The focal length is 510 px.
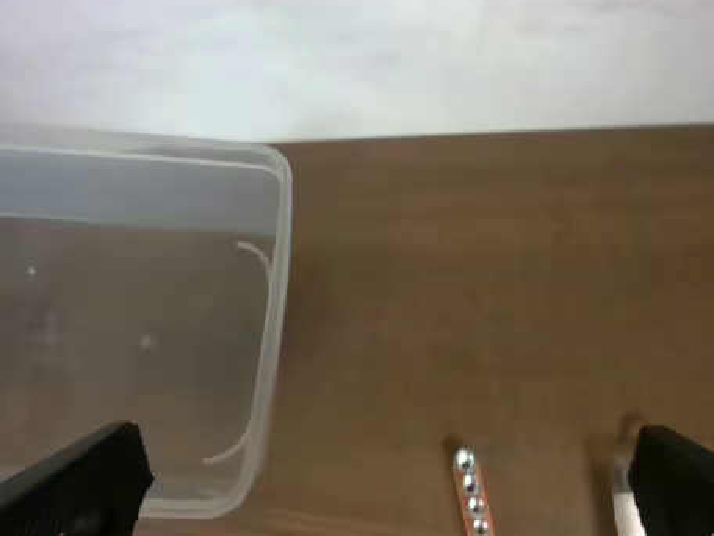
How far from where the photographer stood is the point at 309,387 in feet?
1.369

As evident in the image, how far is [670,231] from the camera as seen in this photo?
43.2 centimetres

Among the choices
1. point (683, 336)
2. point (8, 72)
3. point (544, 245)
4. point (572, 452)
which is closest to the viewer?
point (572, 452)

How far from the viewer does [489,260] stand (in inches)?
17.76

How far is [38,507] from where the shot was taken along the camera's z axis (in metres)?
0.070

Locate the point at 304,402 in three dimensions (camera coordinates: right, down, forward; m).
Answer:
(-0.041, 0.107, 0.411)

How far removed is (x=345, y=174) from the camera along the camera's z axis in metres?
0.545

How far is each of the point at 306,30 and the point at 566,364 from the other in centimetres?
37.1

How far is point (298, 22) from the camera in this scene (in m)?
0.465

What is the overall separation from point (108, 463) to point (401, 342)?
348mm

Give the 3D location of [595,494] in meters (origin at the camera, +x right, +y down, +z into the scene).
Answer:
(0.161, 0.153, 0.334)

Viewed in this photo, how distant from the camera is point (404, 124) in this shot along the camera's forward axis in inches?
21.48

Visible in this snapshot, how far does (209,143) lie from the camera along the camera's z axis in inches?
23.90

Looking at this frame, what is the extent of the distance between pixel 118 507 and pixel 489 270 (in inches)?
15.45

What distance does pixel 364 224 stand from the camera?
50.2cm

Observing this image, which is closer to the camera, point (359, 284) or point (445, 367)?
point (445, 367)

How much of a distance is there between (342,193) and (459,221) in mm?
128

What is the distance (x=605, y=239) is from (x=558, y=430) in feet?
0.592

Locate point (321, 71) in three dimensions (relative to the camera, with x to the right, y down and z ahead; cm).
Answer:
(-3.4, -19.6, 50.5)

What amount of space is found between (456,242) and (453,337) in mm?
98

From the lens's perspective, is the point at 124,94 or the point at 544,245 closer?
the point at 544,245

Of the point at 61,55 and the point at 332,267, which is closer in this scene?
the point at 332,267

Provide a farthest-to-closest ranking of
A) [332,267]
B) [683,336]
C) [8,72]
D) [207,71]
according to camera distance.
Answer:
[8,72], [207,71], [332,267], [683,336]
